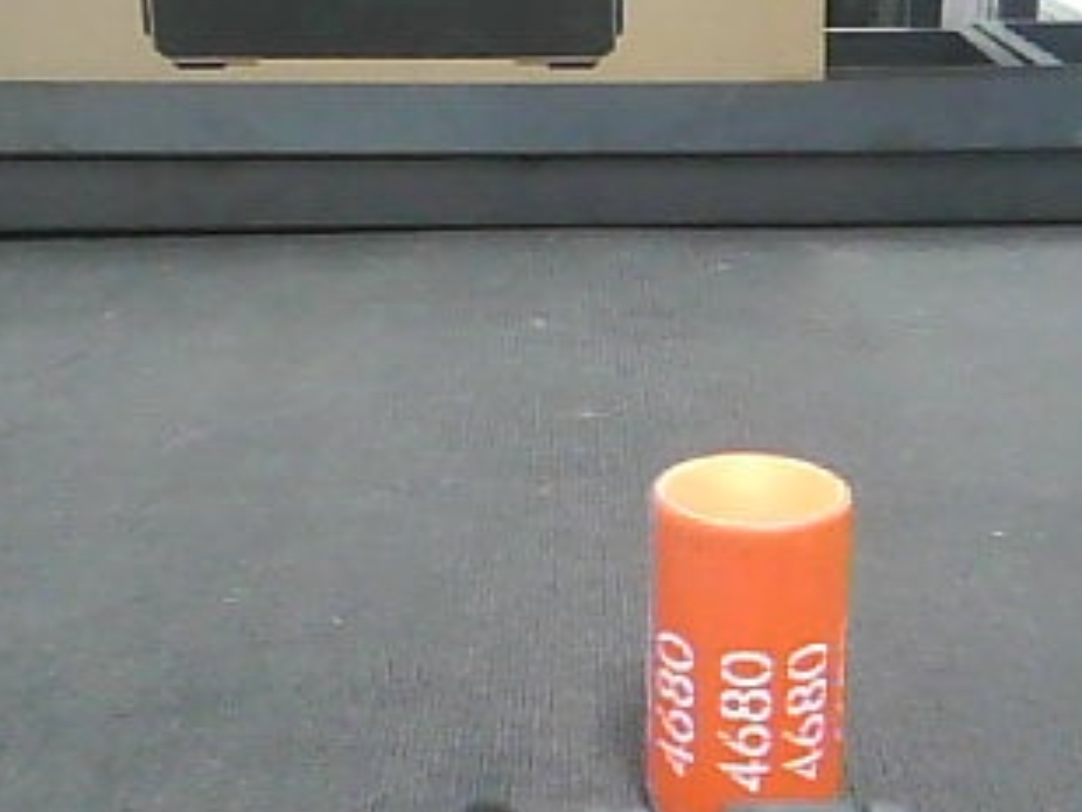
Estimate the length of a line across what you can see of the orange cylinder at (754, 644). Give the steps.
True size: about 4.4 cm
Edge pixels: (649, 642), (845, 647)
Size in the image = sqrt((845 - 649)^2 + (647 - 642)^2) = 196 px
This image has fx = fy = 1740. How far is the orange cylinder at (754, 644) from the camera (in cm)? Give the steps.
Distance = focal length * true size / size in the image = 1740 * 4.4 / 196 = 39.1 cm
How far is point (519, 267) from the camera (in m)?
0.839
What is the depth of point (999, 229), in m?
0.903
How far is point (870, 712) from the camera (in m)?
0.439
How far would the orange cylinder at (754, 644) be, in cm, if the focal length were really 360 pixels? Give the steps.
Distance = focal length * true size / size in the image = 360 * 4.4 / 196 = 8.1 cm
